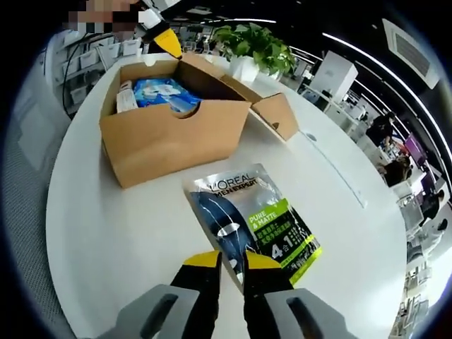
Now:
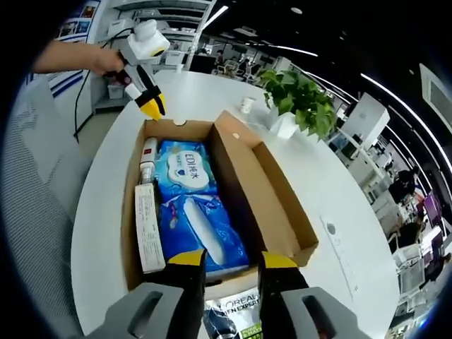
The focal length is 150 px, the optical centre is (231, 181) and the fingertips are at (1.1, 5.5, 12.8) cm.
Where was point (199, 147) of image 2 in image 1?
[169, 81]
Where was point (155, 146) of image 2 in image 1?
[130, 83]
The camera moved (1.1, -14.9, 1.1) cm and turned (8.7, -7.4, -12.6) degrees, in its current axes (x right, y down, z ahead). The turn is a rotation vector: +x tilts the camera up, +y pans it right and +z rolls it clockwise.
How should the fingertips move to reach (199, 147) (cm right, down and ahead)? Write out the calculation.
Match in image 1: (169, 81)
Lens distortion: too large to triangulate
Depth ≈ 32.6 cm
Right of the camera ≈ -7.3 cm
Down from the camera ≈ -7.8 cm
From the fingertips = (right, down, depth) - fingertips = (-7.3, -7.8, 32.6) - (1.1, 5.5, 12.8) = (-8.4, -13.3, 19.8) cm
Is that point where the fingertips would close? no
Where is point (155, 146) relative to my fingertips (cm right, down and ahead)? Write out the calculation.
Match in image 1: (130, 83)
Lens distortion: too large to triangulate
Depth ≈ 26.1 cm
Right of the camera ≈ -15.1 cm
Down from the camera ≈ -6.9 cm
From the fingertips = (right, down, depth) - fingertips = (-15.1, -6.9, 26.1) - (1.1, 5.5, 12.8) = (-16.2, -12.4, 13.3) cm
Is that point where the fingertips would close? no
